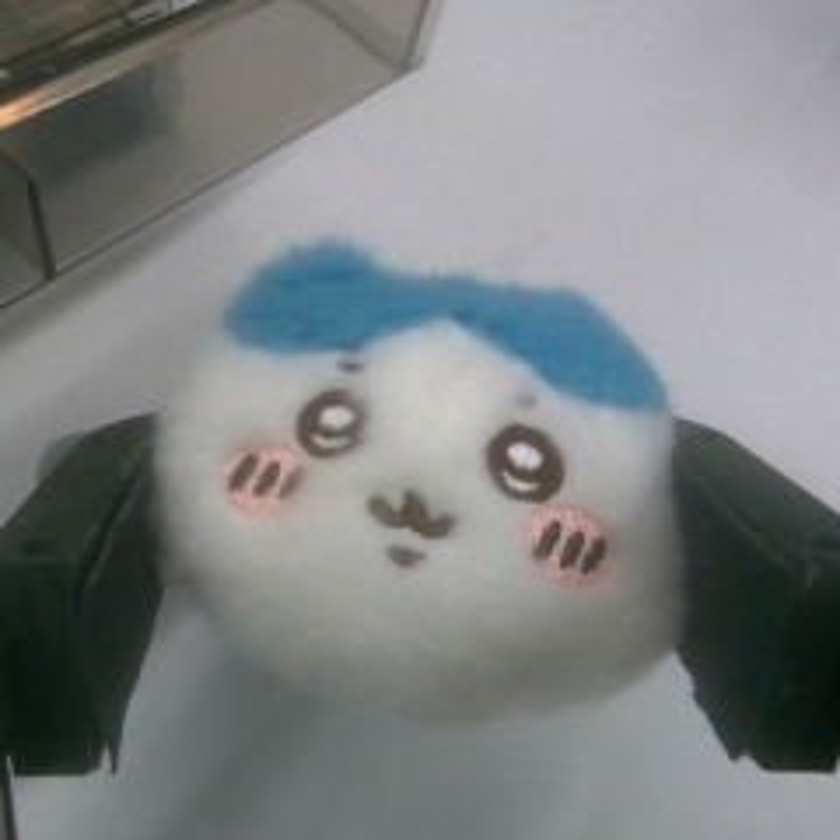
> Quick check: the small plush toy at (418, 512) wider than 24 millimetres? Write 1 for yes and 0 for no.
1
